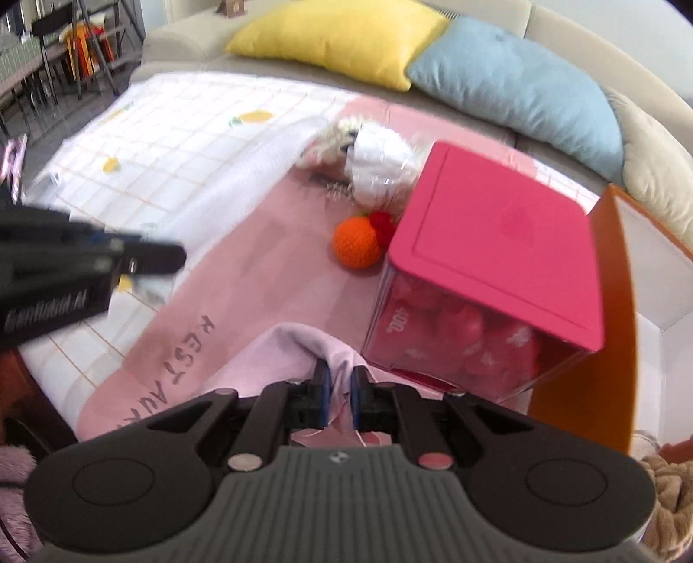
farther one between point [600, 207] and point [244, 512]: point [600, 207]
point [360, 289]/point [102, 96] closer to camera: point [360, 289]
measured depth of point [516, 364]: 7 in
